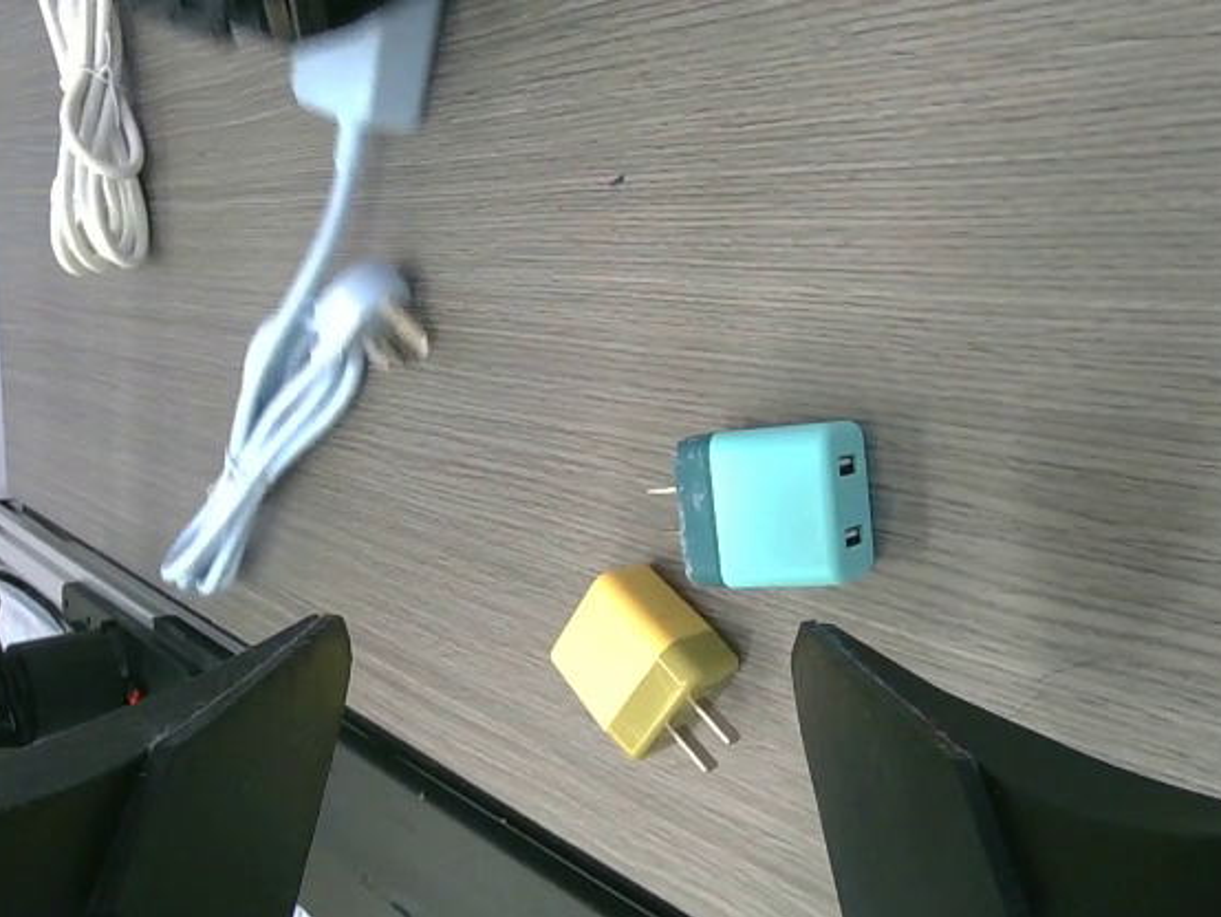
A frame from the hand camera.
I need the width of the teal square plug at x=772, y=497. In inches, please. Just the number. 2
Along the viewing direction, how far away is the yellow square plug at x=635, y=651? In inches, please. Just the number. 10
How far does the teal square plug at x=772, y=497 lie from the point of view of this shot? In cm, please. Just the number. 21
